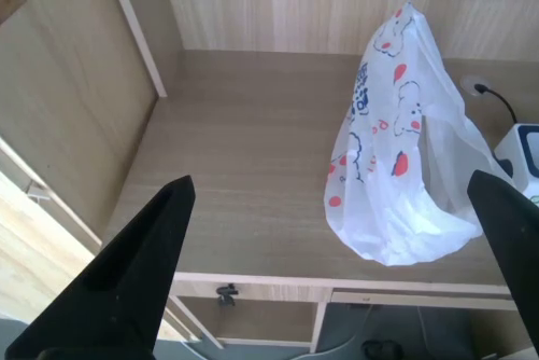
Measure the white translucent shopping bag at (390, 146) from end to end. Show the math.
True span: about 27.4 cm
Edges: (355, 81), (448, 253)
Span in pixels = sqrt((448 - 355)^2 + (253 - 81)^2) = 196 px
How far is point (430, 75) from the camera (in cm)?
54.5
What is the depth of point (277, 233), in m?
0.493
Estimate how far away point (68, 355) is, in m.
0.064
